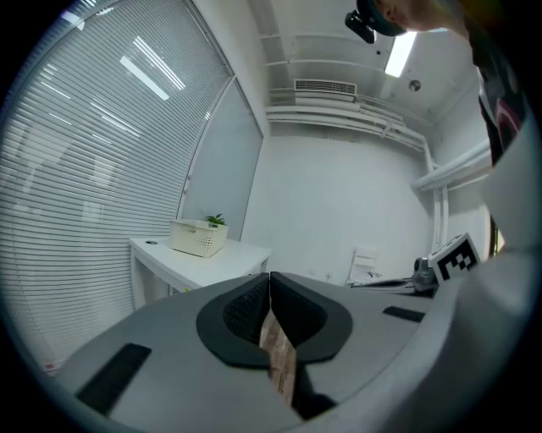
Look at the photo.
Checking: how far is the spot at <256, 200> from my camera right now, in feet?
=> 6.5 feet
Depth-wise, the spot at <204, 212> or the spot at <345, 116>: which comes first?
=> the spot at <204, 212>
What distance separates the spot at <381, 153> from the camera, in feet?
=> 5.6 feet
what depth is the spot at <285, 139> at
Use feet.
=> 6.9 feet
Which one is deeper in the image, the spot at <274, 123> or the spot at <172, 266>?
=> the spot at <274, 123>
